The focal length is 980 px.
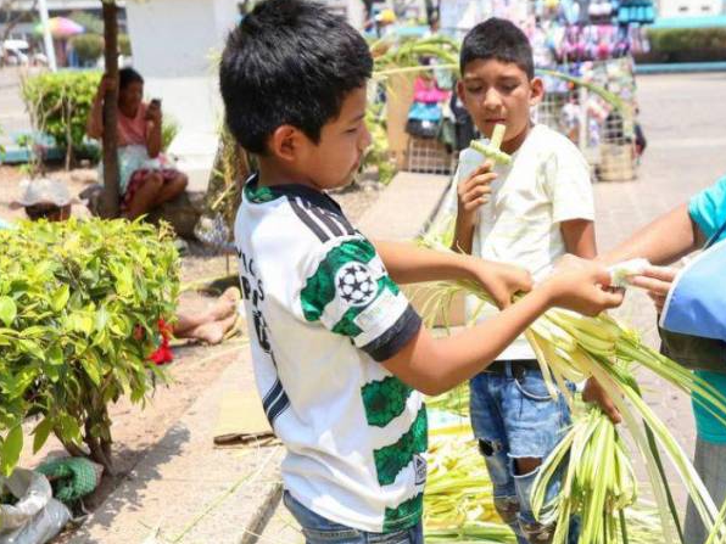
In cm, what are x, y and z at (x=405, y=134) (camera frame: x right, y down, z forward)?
(47, -152, 1082)

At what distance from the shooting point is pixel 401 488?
1809 mm

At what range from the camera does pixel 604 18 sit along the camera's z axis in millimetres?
9905

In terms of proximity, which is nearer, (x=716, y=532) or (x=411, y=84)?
(x=716, y=532)

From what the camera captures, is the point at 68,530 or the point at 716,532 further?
the point at 68,530

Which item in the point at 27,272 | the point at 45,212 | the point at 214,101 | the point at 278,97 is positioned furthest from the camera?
the point at 214,101

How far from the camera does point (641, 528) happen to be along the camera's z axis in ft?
11.0

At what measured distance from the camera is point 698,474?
83.0 inches

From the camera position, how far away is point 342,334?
1674 millimetres

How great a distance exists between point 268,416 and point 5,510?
176cm

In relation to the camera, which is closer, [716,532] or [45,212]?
[716,532]

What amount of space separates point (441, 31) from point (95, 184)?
154 inches

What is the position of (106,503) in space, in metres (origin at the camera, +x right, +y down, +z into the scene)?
(-0.91, 0.83, 3.60)

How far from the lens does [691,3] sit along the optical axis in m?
33.0

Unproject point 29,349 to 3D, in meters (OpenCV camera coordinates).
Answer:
(-0.94, 0.22, 2.86)

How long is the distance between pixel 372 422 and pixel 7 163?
12.6 metres

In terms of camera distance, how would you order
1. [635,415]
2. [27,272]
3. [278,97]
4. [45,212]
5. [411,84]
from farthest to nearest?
[411,84]
[45,212]
[27,272]
[635,415]
[278,97]

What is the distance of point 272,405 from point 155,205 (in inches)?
269

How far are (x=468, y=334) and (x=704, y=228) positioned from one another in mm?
737

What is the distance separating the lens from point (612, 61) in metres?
9.95

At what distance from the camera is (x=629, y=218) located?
8549 mm

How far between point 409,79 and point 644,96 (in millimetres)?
12230

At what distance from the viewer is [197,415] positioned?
4.44 m
